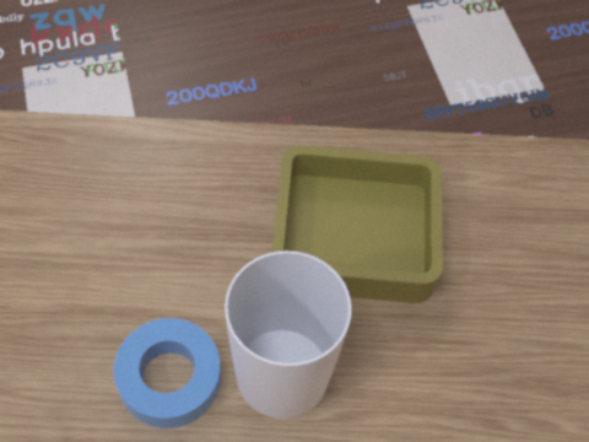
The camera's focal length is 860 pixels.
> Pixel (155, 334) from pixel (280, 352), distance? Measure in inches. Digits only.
3.0
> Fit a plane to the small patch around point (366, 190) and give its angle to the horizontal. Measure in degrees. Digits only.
0
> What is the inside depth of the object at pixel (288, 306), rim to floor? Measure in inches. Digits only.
3.5
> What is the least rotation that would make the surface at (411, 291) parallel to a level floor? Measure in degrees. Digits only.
90
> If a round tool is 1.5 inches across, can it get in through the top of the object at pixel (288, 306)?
Yes
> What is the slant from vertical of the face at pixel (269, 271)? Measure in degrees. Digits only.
2
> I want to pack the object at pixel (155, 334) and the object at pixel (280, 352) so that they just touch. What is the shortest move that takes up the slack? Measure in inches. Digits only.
0.3
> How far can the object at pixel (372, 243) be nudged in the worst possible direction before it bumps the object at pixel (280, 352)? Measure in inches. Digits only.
1.0
